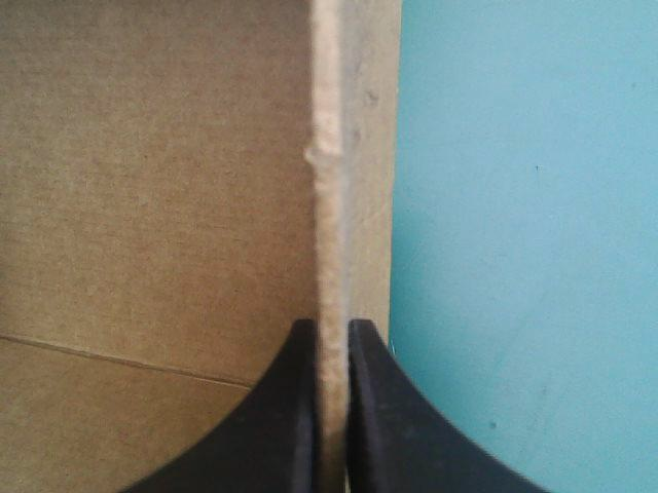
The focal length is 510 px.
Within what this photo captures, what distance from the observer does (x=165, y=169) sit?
18.6cm

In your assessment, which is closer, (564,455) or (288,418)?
(288,418)

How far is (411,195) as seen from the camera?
37.0 cm

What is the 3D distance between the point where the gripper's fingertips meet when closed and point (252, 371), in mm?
88

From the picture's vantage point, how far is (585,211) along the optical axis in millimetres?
342

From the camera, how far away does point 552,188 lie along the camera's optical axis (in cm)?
35.0

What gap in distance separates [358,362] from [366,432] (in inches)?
0.85

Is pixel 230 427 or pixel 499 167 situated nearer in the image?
pixel 230 427

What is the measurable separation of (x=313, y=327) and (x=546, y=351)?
26.5 centimetres

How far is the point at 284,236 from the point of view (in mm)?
187

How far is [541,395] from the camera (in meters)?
0.322

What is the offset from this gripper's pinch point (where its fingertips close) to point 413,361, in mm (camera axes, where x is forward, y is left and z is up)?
(219, -56, -61)

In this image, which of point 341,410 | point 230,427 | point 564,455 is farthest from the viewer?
point 564,455

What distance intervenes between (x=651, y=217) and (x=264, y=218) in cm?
27.5

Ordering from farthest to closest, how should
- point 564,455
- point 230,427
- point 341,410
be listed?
point 564,455 → point 341,410 → point 230,427

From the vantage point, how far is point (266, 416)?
0.256 feet

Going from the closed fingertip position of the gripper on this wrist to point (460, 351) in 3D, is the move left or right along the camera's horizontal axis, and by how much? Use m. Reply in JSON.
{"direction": "right", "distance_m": 0.086}

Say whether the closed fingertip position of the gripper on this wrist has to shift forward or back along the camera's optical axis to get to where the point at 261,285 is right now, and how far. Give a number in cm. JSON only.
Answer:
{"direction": "forward", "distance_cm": 7.0}

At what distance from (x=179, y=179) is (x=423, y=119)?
240mm

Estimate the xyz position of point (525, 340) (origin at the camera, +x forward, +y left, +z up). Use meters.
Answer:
(0.331, -0.128, -0.076)

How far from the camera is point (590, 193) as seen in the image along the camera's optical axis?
1.128ft

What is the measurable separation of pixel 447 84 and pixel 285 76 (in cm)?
24.2

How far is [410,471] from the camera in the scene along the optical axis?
64mm

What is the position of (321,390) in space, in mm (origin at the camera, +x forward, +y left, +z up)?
(98, 1, -32)

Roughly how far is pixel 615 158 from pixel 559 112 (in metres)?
0.048

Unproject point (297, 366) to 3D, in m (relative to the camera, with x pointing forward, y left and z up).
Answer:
(0.094, 0.006, -0.027)

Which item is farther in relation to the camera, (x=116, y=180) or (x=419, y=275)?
(x=419, y=275)
